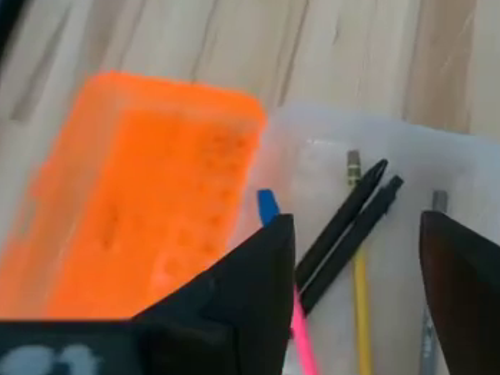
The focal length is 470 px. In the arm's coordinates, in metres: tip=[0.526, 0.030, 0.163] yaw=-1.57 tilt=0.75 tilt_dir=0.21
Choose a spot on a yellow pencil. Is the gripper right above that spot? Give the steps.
Yellow pencil: pixel (360, 301)
Spot straight below the gripper: (395, 296)
Gap right in the picture ≈ -0.019 m
Gap up in the picture ≈ -0.002 m
Picture right, in the arm's axes = (cos(yaw), sin(yaw)) = (cos(-1.57), sin(-1.57)) = (0.001, -1.000)
Picture up, in the arm's axes = (-sin(yaw), cos(yaw)) = (1.000, 0.001)
Move = gap right * picture right + gap up * picture up = -0.019 * (0.001, -1.000) + (-0.002) * (1.000, 0.001) = (-0.002, 0.019) m
New position = tip + move = (0.526, 0.030) + (-0.002, 0.019) = (0.524, 0.049) m
Distance to move = sqrt((-0.002)^2 + 0.019^2) = 0.019 m
Lined up (within 0.02 m)? 0.019 < 0.02, so yes
